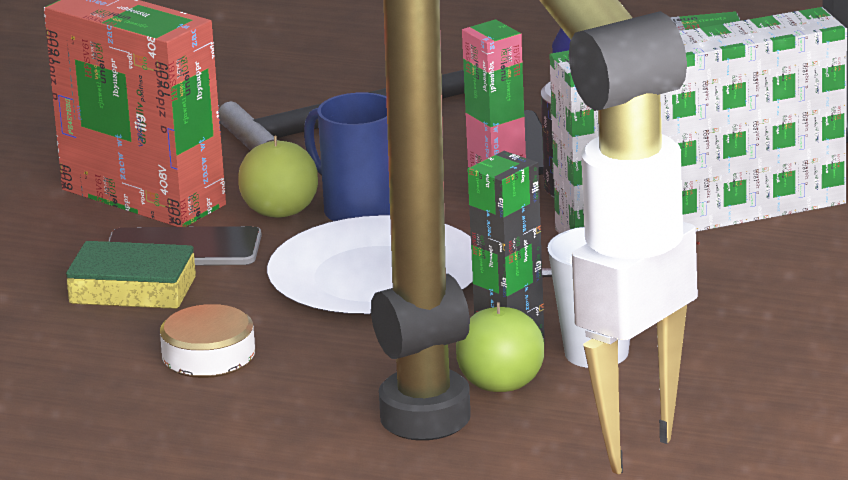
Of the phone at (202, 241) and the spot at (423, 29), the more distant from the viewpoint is the phone at (202, 241).
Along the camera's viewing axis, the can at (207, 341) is 10.6 ft out.
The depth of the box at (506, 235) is 10.4 ft.
